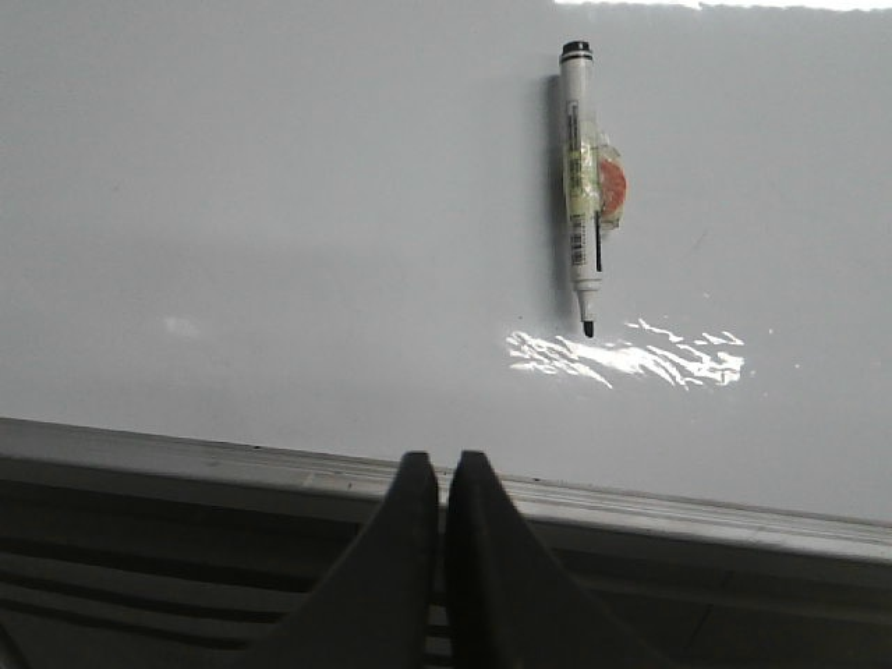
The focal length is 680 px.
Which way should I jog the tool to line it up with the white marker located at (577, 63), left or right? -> Right!
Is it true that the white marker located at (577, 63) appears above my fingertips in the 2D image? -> Yes.
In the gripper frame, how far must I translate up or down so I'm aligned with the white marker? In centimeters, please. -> Estimate: 6.5 centimeters up.
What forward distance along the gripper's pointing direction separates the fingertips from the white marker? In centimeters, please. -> Approx. 24.1 centimeters.
